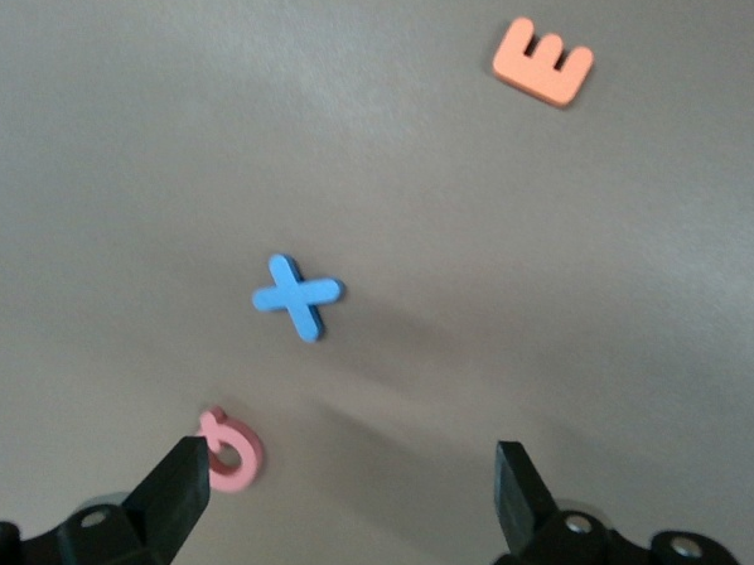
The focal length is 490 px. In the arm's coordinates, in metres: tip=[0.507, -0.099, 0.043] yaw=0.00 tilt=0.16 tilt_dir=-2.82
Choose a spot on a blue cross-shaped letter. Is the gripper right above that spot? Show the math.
Blue cross-shaped letter: at (294, 295)
Spot straight below the gripper: (377, 405)
Gap right in the picture: about -0.032 m
Gap up in the picture: about 0.049 m
Picture right, in the arm's axes = (cos(yaw), sin(yaw)) = (cos(0.00), sin(0.00)) = (1.000, 0.000)
Picture up, in the arm's axes = (-sin(yaw), cos(yaw)) = (0.000, 1.000)
Move = gap right * picture right + gap up * picture up = -0.032 * (1.000, 0.000) + 0.049 * (0.000, 1.000) = (-0.032, 0.049) m
New position = tip + move = (0.507, -0.099) + (-0.032, 0.049) = (0.475, -0.050) m
Distance to move = sqrt((-0.032)^2 + 0.049^2) = 0.059 m
Lined up (within 0.02 m)? 0.059 >= 0.02, so no
